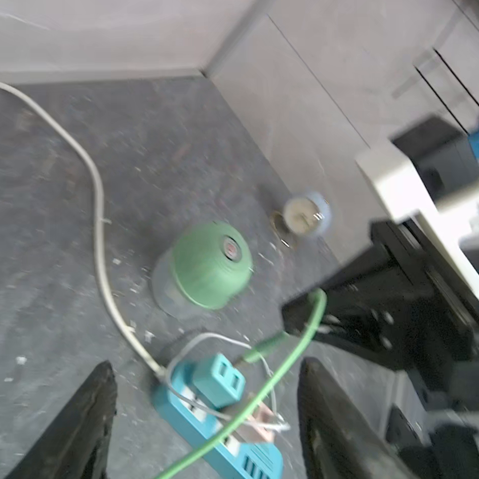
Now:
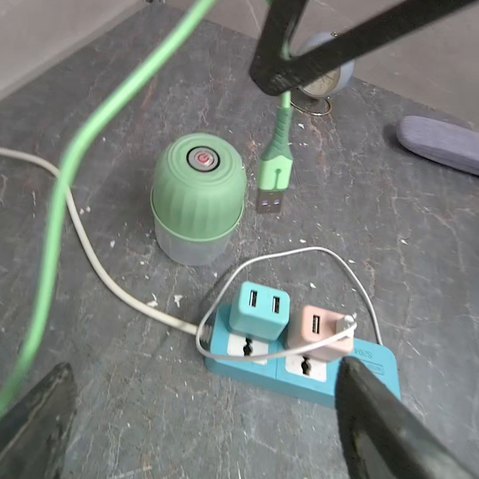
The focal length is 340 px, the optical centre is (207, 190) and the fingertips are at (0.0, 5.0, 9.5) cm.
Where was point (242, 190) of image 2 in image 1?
[241, 285]
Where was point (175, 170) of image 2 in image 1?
[213, 247]
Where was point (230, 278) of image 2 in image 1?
[193, 339]
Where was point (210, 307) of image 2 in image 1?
[175, 356]
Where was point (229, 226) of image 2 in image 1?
[219, 304]
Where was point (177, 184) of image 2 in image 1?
[210, 257]
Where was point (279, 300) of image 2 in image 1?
[238, 379]
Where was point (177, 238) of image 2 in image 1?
[179, 291]
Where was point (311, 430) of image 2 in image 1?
out of view
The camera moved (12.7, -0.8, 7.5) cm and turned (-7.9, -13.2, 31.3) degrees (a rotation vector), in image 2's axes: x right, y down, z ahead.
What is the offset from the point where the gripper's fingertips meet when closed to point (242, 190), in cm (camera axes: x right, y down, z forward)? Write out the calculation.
Match in image 1: (241, 285)
Lens distortion: small
With the camera's turn undone = (241, 285) rotated by (7.9, 13.2, -31.3) degrees = (353, 189)
Parallax in x = 353 − 242 = 111 px
Pixels from centre = 353 − 207 = 146 px
Depth = (focal length × move right − pixels from centre × move ahead) / parallax = (340 × 12.7 − 146 × 7.5) / 111 = (4318 − 1095) / 111 = 3223 / 111 = 29.0 cm
Right of the camera = (x − centre x) × depth / focal length = (242 − 207) × 29.0 / 340 = 3.0 cm
Down from the camera = (y − centre y) × depth / focal length = (190 − 190) × 29.0 / 340 = 0.0 cm
From the fingertips = (right, down, depth) − fingertips = (3.0, 0.0, 29.0) − (0.0, 5.0, 9.5) = (3.0, -5.0, 19.5) cm
If I closed now, would that point be between the fingertips? no
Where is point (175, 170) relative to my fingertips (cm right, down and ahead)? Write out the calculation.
Match in image 1: (213, 247)
Lens distortion: small
With the camera's turn undone = (213, 247) rotated by (7.9, 13.2, -31.3) degrees = (306, 170)
Parallax in x = 306 − 175 = 131 px
Pixels from centre = 306 − 207 = 99 px
Depth = (focal length × move right − pixels from centre × move ahead) / parallax = (340 × 12.7 − 99 × 7.5) / 131 = (4318 − 742.5) / 131 = 3575.5 / 131 = 27.3 cm
Right of the camera = (x − centre x) × depth / focal length = (175 − 207) × 27.3 / 340 = -2.6 cm
Down from the camera = (y − centre y) × depth / focal length = (170 − 190) × 27.3 / 340 = -1.6 cm
From the fingertips = (right, down, depth) − fingertips = (-2.6, -1.6, 27.3) − (0.0, 5.0, 9.5) = (-2.6, -6.6, 17.8) cm
If I closed now, would that point be between the fingertips? no
